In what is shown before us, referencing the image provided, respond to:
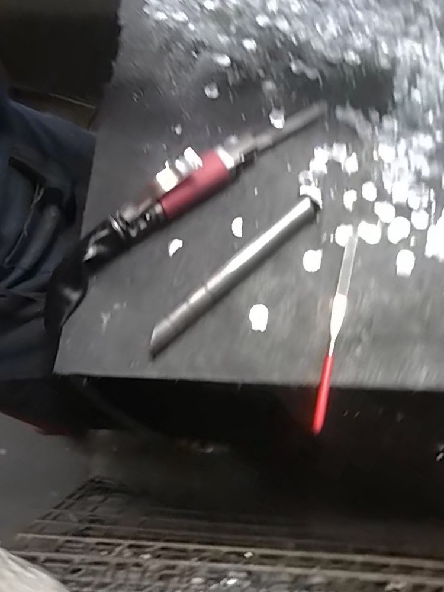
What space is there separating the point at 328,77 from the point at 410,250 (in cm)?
22.8

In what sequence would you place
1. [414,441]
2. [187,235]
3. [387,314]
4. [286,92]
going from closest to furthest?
[387,314]
[187,235]
[286,92]
[414,441]

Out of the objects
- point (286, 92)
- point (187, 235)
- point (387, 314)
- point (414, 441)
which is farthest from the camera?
point (414, 441)

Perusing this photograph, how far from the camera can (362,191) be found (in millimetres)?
381

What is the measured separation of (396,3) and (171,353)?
0.501 m

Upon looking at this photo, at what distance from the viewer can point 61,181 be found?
0.431 m

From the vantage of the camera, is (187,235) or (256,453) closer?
(187,235)

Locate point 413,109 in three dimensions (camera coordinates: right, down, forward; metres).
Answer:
(0.203, -0.198, 0.417)

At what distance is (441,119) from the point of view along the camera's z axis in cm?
40.7

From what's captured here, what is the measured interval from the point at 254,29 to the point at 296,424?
92.5 cm

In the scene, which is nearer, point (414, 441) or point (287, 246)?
point (287, 246)

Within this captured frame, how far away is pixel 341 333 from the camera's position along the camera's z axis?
1.082ft

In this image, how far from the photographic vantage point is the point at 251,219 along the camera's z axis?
1.224 ft

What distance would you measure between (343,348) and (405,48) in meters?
0.362

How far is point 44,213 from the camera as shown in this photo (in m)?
0.450

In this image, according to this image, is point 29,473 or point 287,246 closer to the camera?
point 287,246

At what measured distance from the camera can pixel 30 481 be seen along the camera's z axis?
3.510 feet

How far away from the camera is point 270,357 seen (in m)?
0.320

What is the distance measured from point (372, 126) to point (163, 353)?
12.40 inches

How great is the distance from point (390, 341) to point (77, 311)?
0.266m

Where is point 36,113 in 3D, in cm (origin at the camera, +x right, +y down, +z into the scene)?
(-24.1, -23.6, 51.0)

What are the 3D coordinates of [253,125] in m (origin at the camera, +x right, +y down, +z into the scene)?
(0.033, -0.181, 0.418)

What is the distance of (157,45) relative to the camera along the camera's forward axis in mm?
471
